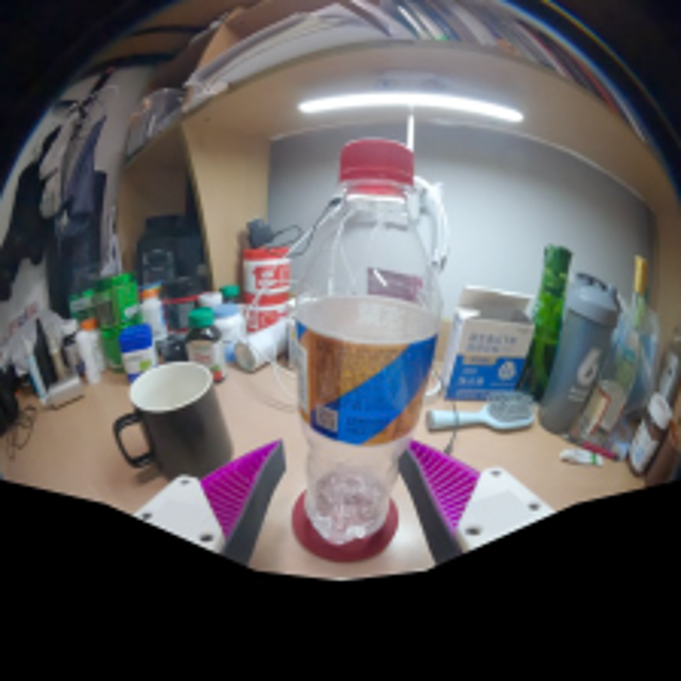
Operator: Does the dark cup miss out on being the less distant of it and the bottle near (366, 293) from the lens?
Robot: yes
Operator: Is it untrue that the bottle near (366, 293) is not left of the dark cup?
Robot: no
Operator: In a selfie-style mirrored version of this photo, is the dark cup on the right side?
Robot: yes
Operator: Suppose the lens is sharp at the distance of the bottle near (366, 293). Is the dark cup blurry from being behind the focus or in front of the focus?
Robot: behind the focus
